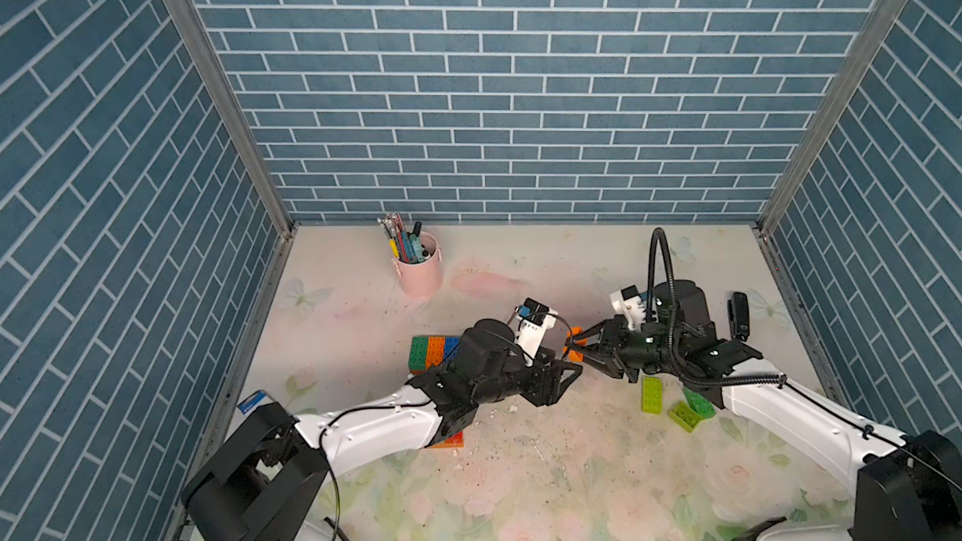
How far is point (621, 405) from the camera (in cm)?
94.1
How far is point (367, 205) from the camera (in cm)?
123.6
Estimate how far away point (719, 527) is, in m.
0.812
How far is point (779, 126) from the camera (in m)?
1.063
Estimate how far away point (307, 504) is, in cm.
45.2
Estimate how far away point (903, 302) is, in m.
0.847
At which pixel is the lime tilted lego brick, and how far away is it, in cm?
(681, 413), 91.2 cm
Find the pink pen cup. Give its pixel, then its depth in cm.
(418, 279), 105.5 cm
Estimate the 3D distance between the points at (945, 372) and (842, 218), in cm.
35.0
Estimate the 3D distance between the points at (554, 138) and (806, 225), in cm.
59.8
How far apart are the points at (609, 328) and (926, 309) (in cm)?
51.0
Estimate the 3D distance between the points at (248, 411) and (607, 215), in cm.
89.1
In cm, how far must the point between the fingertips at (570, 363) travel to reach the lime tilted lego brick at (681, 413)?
25.6
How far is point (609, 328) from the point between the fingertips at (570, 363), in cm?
9.6
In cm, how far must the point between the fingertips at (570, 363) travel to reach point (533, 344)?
10.7
